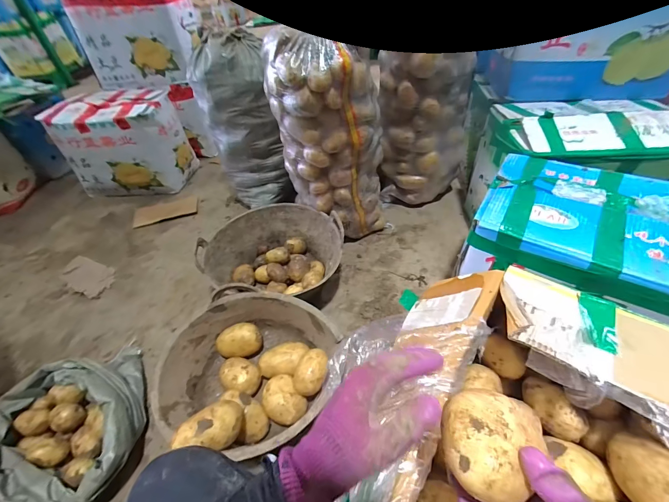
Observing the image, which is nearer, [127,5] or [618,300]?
[618,300]

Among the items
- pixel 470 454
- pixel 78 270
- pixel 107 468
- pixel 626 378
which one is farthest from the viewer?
pixel 78 270

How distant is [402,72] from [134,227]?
1167mm

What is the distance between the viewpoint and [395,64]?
36.66 inches

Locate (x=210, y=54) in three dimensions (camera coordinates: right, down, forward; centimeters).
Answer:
(-37.9, -60.1, 97.1)

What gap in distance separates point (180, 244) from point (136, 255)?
0.164 m

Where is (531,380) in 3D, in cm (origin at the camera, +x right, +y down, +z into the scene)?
(30.9, 20.4, 49.9)

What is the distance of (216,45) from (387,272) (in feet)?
2.873

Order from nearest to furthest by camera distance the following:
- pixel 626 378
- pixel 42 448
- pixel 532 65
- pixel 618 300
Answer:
pixel 626 378
pixel 618 300
pixel 42 448
pixel 532 65

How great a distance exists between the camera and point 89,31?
137.8 cm

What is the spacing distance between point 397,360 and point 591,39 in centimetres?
105.4

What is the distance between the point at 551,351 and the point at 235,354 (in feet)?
2.121

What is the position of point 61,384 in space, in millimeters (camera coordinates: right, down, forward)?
(-635, 312, 738)

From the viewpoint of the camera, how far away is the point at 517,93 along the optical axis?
37.66 inches

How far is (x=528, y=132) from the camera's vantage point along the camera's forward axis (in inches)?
31.61

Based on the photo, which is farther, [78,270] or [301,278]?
[78,270]

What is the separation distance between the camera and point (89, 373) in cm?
72.6

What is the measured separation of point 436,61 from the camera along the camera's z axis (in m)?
0.863

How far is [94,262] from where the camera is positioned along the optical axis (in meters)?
1.112

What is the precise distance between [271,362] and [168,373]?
0.232 metres

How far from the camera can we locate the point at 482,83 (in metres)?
1.158

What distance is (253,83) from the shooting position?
0.984 m

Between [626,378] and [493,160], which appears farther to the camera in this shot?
[493,160]
